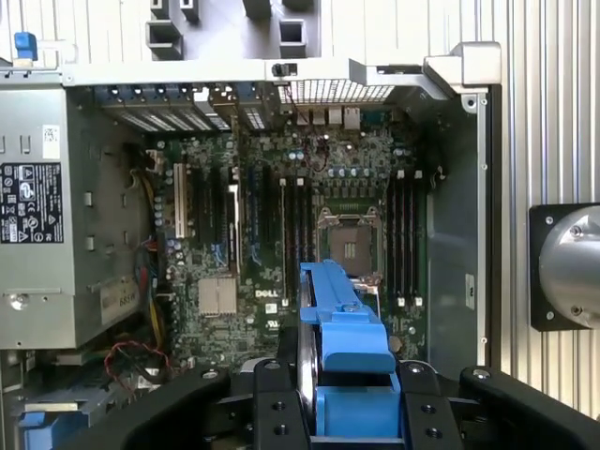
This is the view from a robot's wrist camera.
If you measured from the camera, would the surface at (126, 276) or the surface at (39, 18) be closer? surface at (126, 276)
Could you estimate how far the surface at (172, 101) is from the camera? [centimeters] 32.8
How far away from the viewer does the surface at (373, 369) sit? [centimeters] 10.0
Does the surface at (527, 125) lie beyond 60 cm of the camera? No
